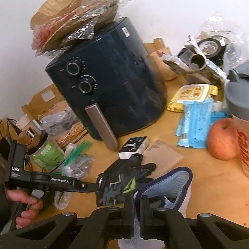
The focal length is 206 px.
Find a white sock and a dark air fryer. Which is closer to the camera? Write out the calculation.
White sock: pixel (166, 187), depth: about 15.4 cm
Dark air fryer: pixel (111, 92), depth: about 45.9 cm
Compare the depths: 15.4 < 45.9
Answer: white sock
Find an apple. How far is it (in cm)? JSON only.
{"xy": [222, 139], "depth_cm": 33.4}
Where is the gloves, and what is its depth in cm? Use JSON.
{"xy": [122, 182], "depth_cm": 41.1}
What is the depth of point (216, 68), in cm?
40.5
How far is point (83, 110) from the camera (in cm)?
50.9
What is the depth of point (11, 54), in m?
0.783
